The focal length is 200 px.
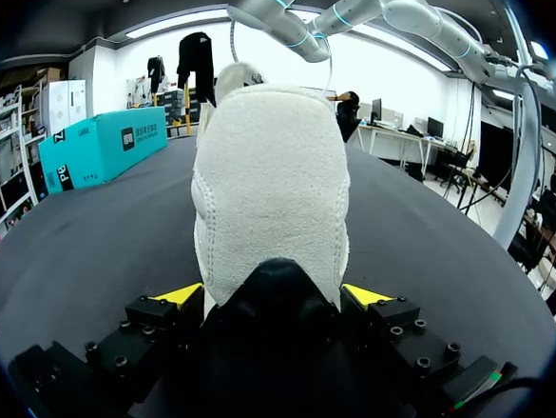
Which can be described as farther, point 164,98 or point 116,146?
point 164,98

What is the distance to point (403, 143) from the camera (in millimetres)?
3322

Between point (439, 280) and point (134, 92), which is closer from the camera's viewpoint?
point (439, 280)

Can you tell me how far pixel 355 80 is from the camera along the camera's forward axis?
273.6 cm

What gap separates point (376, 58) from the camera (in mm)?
2538

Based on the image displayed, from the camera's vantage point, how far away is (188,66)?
1532mm

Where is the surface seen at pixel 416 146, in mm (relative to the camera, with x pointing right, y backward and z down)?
(2922, -3340, -1329)

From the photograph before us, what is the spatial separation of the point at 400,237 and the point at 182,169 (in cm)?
39.6

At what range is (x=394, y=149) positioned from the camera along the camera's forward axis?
338.5 cm

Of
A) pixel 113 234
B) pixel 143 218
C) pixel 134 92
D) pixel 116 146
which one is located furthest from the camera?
pixel 134 92

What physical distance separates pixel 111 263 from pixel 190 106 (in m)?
2.812

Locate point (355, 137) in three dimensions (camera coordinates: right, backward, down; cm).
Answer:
(128.1, -297.8, -117.1)

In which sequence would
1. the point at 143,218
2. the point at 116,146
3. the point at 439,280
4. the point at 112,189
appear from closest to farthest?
the point at 439,280, the point at 143,218, the point at 112,189, the point at 116,146

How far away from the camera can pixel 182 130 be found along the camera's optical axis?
2852mm

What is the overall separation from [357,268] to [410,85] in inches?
176.31

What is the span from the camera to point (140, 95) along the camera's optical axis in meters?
2.393

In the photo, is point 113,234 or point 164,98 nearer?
point 113,234

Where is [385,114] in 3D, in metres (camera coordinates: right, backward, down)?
(1.947, -2.971, -1.706)

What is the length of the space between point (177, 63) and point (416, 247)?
3629 millimetres

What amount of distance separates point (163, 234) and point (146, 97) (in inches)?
142.07

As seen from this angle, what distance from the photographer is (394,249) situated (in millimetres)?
169

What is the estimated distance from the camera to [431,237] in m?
0.185

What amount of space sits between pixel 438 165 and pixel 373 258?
475.1 cm
